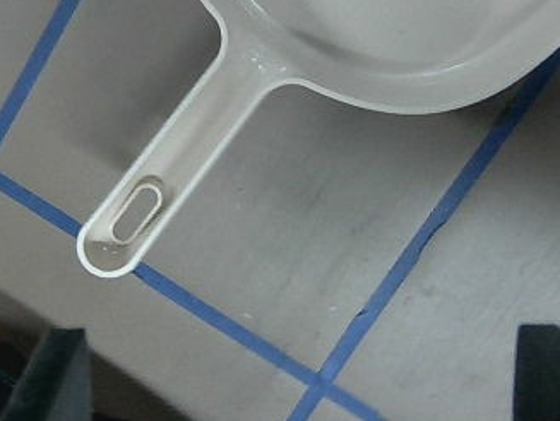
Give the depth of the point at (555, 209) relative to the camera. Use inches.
I'd say 17.4in.
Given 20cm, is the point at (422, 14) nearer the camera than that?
No.
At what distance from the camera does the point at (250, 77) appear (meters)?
0.396m or so.
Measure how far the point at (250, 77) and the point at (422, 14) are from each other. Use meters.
~0.098m
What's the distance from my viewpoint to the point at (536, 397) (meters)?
Maybe 0.139m.
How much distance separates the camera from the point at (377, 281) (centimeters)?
Somewhere near 45.8cm.
